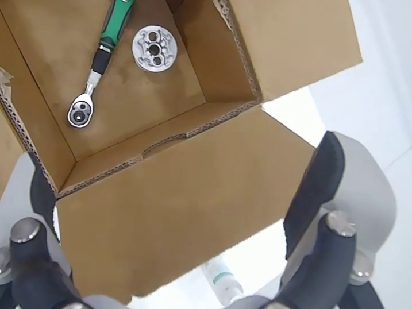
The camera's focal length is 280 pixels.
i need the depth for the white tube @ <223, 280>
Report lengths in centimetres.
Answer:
40.8 centimetres.
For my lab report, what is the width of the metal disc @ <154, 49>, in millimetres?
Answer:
60 millimetres.
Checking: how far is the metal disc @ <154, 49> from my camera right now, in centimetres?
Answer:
36.8 centimetres.
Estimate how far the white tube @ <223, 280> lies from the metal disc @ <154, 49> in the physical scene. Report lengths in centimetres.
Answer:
34.5 centimetres.
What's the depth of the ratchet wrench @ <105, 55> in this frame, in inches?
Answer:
14.9 inches.
